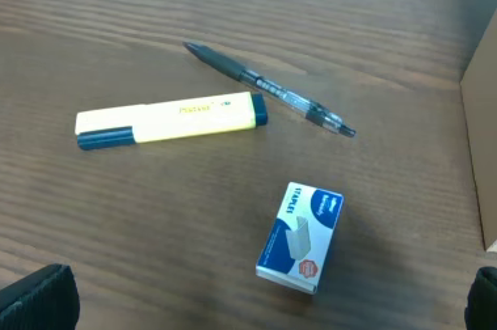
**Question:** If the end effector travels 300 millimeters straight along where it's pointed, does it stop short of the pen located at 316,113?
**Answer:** No.

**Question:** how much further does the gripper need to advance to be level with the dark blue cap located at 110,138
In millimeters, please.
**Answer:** About 160 millimeters.

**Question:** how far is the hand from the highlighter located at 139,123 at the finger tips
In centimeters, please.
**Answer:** About 18.6 centimeters.

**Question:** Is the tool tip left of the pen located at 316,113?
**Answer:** Yes.

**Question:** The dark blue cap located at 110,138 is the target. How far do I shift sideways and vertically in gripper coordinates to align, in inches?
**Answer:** Left by 3.7 inches; down by 1.6 inches.

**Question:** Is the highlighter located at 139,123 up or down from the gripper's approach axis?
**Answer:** Down.

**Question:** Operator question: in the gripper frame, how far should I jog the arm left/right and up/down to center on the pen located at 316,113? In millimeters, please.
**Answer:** Right by 31 millimeters; down by 35 millimeters.

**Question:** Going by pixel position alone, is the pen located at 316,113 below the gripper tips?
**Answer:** No.

